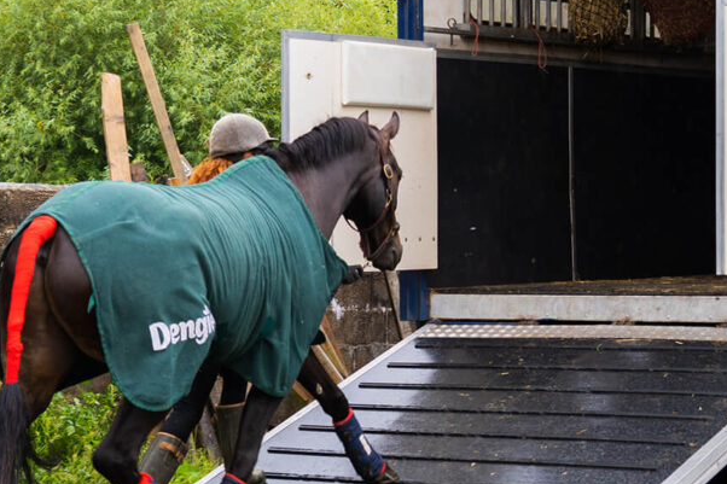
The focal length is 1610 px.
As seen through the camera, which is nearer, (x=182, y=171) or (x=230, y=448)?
(x=230, y=448)

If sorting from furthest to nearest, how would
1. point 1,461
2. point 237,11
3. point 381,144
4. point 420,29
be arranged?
1. point 237,11
2. point 420,29
3. point 381,144
4. point 1,461

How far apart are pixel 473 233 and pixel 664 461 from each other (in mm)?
2644

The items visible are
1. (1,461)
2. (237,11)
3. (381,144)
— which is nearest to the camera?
(1,461)

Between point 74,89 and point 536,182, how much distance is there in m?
15.9

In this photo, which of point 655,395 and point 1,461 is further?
point 655,395

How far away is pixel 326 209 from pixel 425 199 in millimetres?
1676

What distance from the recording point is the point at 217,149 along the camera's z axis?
22.7ft

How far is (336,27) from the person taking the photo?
29833 mm

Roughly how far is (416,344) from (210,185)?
2253mm

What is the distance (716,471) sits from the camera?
20.5 ft

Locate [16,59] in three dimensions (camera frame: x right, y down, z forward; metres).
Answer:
(-5.40, -2.84, 24.78)

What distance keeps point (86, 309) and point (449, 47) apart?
146 inches

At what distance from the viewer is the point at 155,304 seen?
5307 mm

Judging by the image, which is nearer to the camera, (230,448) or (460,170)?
(230,448)

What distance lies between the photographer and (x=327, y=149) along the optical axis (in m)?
6.50

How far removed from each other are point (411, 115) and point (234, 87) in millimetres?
16460

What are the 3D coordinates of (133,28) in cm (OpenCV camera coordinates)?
(-128, -120, 895)

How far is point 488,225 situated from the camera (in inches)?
344

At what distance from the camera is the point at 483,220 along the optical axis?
8712 mm

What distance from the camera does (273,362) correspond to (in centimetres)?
584

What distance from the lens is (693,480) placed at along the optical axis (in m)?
6.13

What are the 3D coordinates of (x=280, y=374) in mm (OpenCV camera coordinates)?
(-301, 482, 5862)
